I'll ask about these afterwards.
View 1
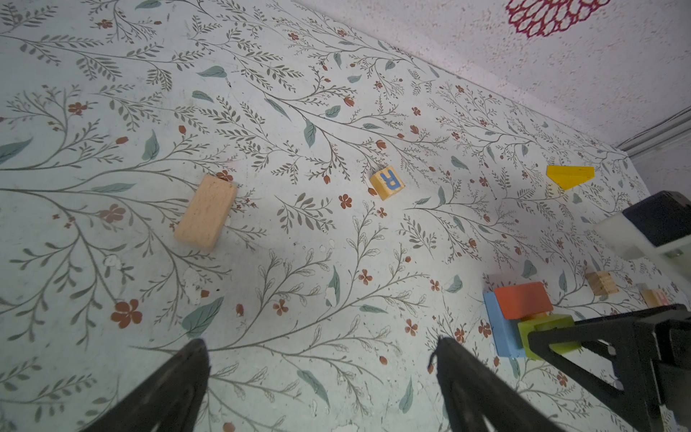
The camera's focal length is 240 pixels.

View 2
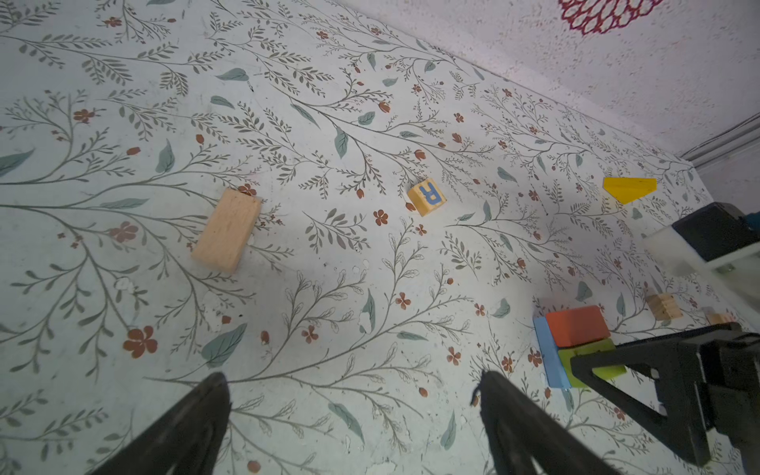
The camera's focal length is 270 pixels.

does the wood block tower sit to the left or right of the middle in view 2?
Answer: Right
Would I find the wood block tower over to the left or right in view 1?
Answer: Right
